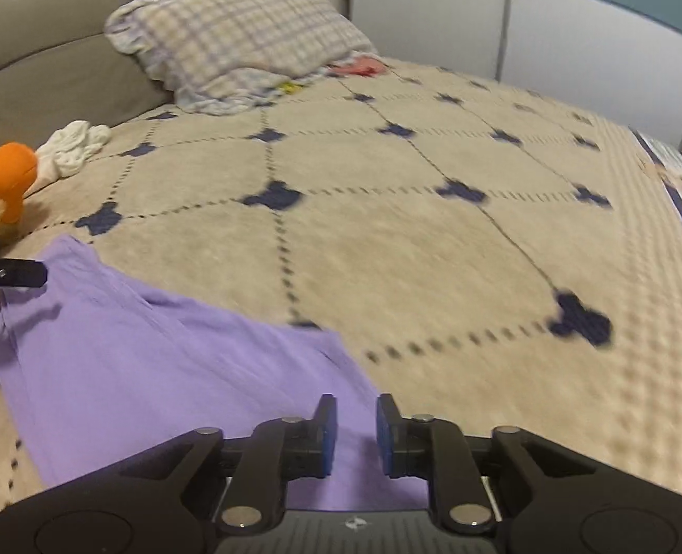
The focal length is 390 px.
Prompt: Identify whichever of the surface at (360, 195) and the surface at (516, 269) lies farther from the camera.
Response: surface at (360, 195)

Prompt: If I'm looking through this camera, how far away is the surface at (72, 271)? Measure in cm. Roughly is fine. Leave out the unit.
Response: 29

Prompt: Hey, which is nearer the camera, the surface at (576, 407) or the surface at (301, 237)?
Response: surface at (576, 407)

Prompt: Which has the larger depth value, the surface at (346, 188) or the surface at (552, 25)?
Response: surface at (552, 25)

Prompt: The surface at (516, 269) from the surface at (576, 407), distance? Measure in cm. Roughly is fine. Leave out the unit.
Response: 14

